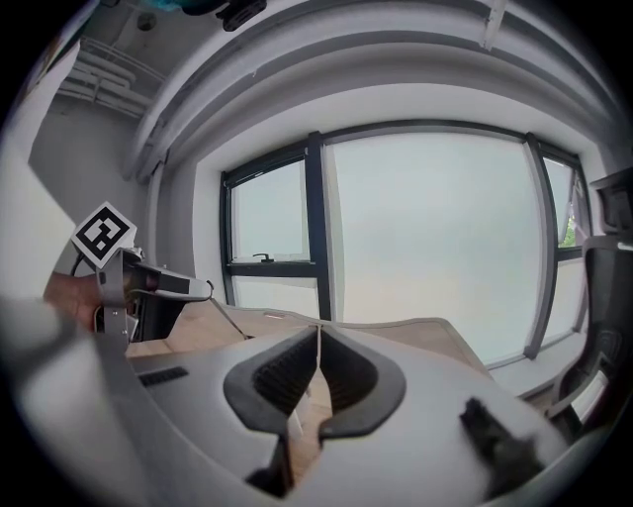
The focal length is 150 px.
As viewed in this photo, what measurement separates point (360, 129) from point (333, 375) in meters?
1.135

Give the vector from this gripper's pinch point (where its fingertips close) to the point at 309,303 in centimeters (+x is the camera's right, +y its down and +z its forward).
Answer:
(-5.9, 29.4, 88.5)

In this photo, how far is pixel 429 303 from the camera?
74.1cm

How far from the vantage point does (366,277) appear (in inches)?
34.36

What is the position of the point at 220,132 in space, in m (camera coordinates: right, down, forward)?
(-0.739, -0.904, 0.817)

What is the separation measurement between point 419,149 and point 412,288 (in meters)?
0.854

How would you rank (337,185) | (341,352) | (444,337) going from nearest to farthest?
(341,352) → (444,337) → (337,185)

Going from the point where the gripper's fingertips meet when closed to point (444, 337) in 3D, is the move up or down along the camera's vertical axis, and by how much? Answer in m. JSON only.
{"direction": "down", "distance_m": 0.194}

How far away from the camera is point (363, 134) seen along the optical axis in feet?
2.590

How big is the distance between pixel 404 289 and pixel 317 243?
1.893ft

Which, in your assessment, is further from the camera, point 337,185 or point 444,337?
point 337,185

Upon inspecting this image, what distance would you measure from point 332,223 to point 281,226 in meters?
0.383

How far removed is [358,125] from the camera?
0.767 meters

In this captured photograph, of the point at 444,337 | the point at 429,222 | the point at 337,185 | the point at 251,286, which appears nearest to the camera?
the point at 444,337

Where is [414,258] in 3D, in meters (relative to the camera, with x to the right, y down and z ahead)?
(0.549, 0.035, 0.768)

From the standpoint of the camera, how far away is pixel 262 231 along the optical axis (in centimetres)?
111.0

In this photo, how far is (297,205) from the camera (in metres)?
0.997

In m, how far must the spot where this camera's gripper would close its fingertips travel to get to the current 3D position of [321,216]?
0.778

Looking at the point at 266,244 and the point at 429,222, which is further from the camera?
the point at 266,244

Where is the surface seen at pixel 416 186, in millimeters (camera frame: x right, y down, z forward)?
(572, -386, 739)

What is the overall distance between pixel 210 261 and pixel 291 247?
70.2 cm

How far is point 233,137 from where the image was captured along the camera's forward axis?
2.489 ft

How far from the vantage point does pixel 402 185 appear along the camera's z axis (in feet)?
2.526

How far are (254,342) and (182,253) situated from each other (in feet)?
4.747

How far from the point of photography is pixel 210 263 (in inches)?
41.83

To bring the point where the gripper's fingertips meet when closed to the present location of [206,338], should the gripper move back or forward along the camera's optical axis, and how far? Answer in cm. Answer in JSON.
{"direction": "forward", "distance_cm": 30.3}
